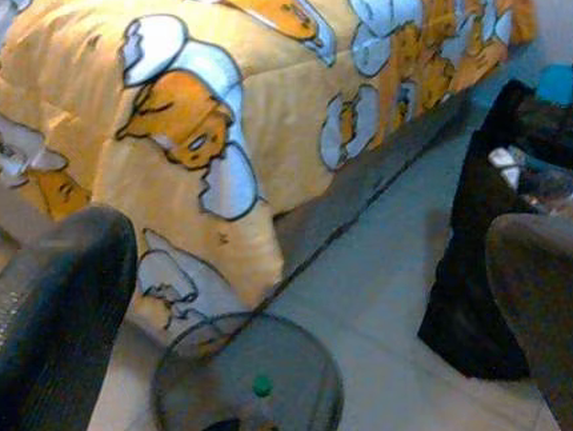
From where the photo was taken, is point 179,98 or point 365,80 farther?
point 365,80

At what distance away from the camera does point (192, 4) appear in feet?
2.381

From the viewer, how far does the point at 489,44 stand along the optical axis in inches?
53.68

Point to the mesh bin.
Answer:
[247, 407]

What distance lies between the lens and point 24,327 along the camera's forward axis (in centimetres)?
6.3

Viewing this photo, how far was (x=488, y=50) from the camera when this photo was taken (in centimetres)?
136.3

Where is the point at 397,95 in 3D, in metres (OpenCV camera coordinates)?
(0.217, -0.235, 1.050)

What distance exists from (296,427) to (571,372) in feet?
2.667

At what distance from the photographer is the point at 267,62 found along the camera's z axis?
0.706 meters

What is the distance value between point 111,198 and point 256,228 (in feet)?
0.700

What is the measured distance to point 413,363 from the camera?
1.007m

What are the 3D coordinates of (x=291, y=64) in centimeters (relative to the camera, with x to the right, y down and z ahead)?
(0.6, -20.8, 73.5)

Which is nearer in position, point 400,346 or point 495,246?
point 495,246

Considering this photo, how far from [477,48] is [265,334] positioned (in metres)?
0.914

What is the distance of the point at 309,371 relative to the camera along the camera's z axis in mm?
779

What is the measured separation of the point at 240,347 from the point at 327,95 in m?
0.409

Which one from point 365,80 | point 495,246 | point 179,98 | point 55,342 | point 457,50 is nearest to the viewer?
point 55,342

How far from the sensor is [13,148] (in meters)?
0.846
